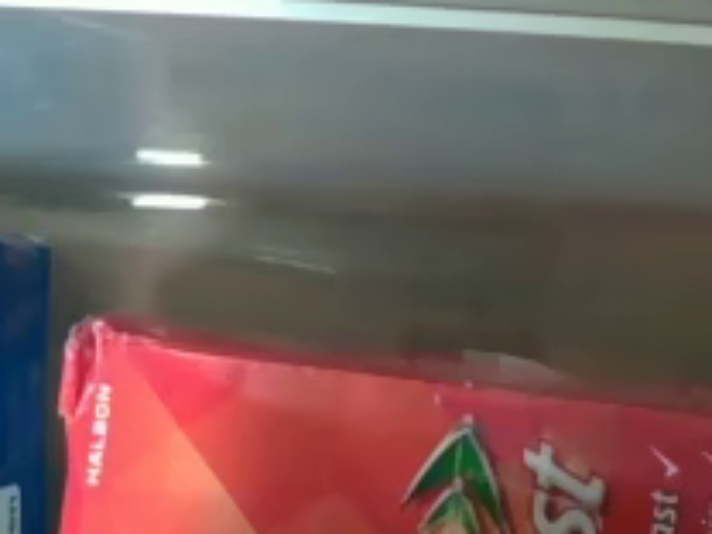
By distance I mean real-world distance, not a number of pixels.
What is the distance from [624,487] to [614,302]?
42 millimetres

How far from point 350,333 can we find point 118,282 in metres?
0.029

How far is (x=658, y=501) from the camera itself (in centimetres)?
9.7

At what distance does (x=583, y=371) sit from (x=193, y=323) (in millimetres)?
48

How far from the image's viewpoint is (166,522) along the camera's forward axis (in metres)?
0.101

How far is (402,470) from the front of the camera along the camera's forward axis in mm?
99

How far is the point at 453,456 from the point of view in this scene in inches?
3.89

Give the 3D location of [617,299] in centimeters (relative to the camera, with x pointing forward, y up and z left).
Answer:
(13.5, -0.4, -3.3)

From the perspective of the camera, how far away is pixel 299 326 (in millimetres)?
137

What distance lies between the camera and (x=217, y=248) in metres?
0.139

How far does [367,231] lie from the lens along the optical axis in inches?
5.43

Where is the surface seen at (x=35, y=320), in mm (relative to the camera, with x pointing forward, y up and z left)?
(129, -6, 35)

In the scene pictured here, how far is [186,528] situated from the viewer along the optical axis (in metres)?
0.101

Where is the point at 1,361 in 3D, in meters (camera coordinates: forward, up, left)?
(0.119, -0.010, 0.036)

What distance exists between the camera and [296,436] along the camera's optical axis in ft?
0.330
